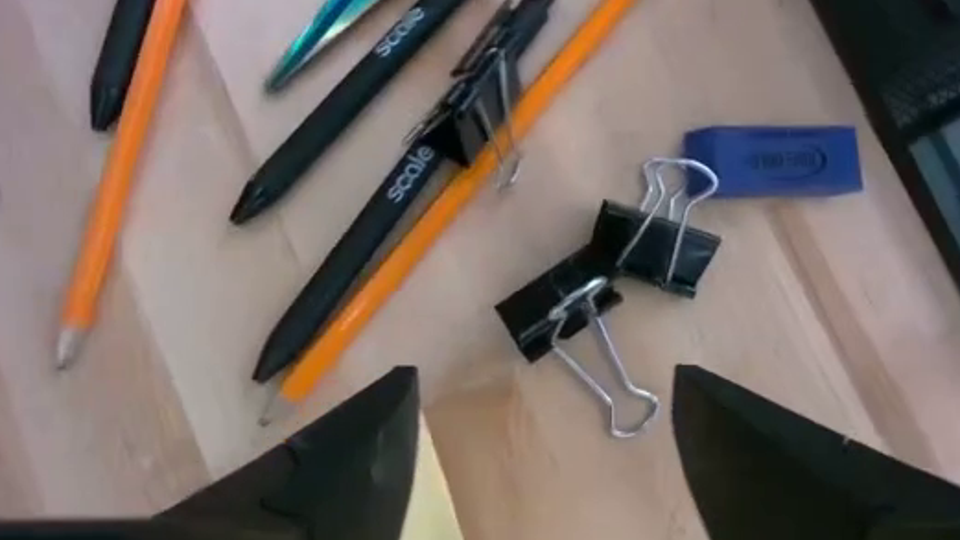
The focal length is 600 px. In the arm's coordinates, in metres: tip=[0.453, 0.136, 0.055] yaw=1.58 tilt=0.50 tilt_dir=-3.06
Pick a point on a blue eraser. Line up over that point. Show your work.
Blue eraser: pixel (772, 161)
Spot straight below the gripper: (548, 394)
Gap right in the image ≈ 0.066 m
Gap up in the image ≈ 0.067 m
Image right, in the arm's axes = (cos(yaw), sin(yaw)) = (cos(1.58), sin(1.58)) = (-0.009, 1.000)
Image up, in the arm's axes = (-sin(yaw), cos(yaw)) = (-1.000, -0.009)
Move = gap right · image right + gap up · image up = 0.066 · (-0.009, 1.000) + 0.067 · (-1.000, -0.009) = (-0.068, 0.065) m
New position = tip + move = (0.453, 0.136) + (-0.068, 0.065) = (0.385, 0.201) m
Length of the move = √((-0.068)² + 0.065²) = 0.094 m
Lined up already (within 0.02 m)? 0.094 ≥ 0.02, so no
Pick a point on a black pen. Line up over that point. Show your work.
Black pen: pixel (273, 179)
Spot straight below the gripper: (548, 394)
Gap right in the image ≈ -0.078 m
Gap up in the image ≈ 0.061 m
Image right, in the arm's axes = (cos(yaw), sin(yaw)) = (cos(1.58), sin(1.58)) = (-0.009, 1.000)
Image up, in the arm's axes = (-sin(yaw), cos(yaw)) = (-1.000, -0.009)
Move = gap right · image right + gap up · image up = -0.078 · (-0.009, 1.000) + 0.061 · (-1.000, -0.009) = (-0.060, -0.079) m
New position = tip + move = (0.453, 0.136) + (-0.060, -0.079) = (0.393, 0.057) m
Length of the move = √((-0.060)² + (-0.079)²) = 0.099 m
Lined up already (within 0.02 m)? 0.099 ≥ 0.02, so no
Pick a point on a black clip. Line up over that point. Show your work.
Black clip: pixel (470, 113)
Spot straight below the gripper: (548, 394)
Gap right in the image ≈ -0.020 m
Gap up in the image ≈ 0.069 m
Image right, in the arm's axes = (cos(yaw), sin(yaw)) = (cos(1.58), sin(1.58)) = (-0.009, 1.000)
Image up, in the arm's axes = (-sin(yaw), cos(yaw)) = (-1.000, -0.009)
Move = gap right · image right + gap up · image up = -0.020 · (-0.009, 1.000) + 0.069 · (-1.000, -0.009) = (-0.069, -0.021) m
New position = tip + move = (0.453, 0.136) + (-0.069, -0.021) = (0.384, 0.115) m
Length of the move = √((-0.069)² + (-0.021)²) = 0.072 m
Lined up already (within 0.02 m)? 0.072 ≥ 0.02, so no
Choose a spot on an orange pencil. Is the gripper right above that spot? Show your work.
Orange pencil: pixel (105, 216)
Spot straight below the gripper: (548, 394)
Gap right in the image ≈ -0.127 m
Gap up in the image ≈ 0.050 m
Image right, in the arm's axes = (cos(yaw), sin(yaw)) = (cos(1.58), sin(1.58)) = (-0.009, 1.000)
Image up, in the arm's axes = (-sin(yaw), cos(yaw)) = (-1.000, -0.009)
Move = gap right · image right + gap up · image up = -0.127 · (-0.009, 1.000) + 0.050 · (-1.000, -0.009) = (-0.049, -0.127) m
New position = tip + move = (0.453, 0.136) + (-0.049, -0.127) = (0.404, 0.009) m
Length of the move = √((-0.049)² + (-0.127)²) = 0.136 m
Lined up (within 0.02 m)? 0.136 ≥ 0.02, so no
